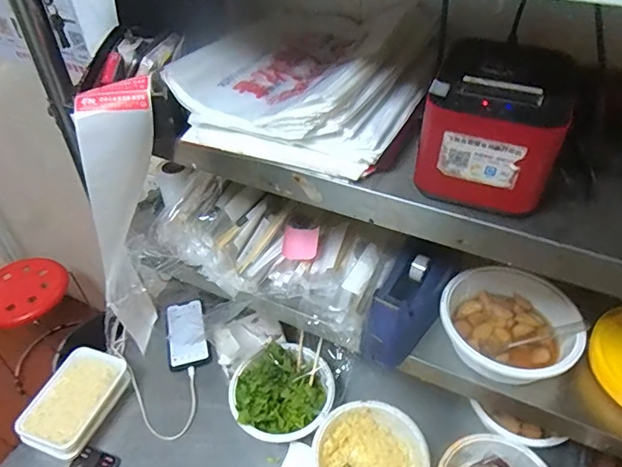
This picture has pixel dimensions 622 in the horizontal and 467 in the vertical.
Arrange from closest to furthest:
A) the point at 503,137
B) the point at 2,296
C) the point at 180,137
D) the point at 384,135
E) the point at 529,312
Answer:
the point at 503,137, the point at 384,135, the point at 180,137, the point at 529,312, the point at 2,296

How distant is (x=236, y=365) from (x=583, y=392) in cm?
54.1

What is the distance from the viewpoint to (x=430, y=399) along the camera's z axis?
2.815ft

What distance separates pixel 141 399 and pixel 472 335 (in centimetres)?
59.3

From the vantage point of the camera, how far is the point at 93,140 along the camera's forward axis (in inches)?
21.91

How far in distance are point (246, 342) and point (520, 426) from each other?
467mm

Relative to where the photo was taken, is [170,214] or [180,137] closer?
[180,137]

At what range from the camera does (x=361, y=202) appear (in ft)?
1.72

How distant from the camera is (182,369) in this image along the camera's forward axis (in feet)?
3.04

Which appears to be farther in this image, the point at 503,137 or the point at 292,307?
the point at 292,307

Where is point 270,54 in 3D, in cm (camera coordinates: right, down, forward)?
(-5.4, -23.7, 65.0)

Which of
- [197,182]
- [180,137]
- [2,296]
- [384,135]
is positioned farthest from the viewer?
[2,296]

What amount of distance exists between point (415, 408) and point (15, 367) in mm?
1762

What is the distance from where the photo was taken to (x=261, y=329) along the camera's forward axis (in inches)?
35.77

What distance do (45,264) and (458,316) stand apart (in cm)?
153.8

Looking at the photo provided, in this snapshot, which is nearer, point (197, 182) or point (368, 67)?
point (368, 67)

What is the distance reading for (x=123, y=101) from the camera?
551 mm

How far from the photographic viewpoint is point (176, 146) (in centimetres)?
61.1

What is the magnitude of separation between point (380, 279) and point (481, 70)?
315 mm

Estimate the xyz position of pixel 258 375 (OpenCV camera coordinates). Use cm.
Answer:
(-9.0, 24.2, 83.8)

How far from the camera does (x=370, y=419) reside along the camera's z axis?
2.685 feet

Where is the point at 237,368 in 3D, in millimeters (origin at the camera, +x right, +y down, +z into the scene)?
(-131, 237, 867)

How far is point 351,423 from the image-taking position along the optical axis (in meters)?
0.81
